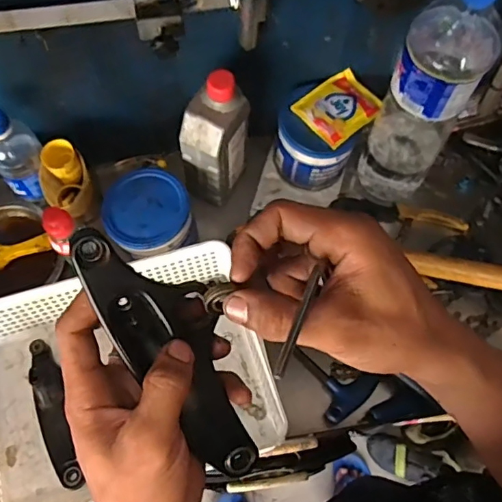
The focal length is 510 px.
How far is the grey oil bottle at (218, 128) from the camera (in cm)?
62.6
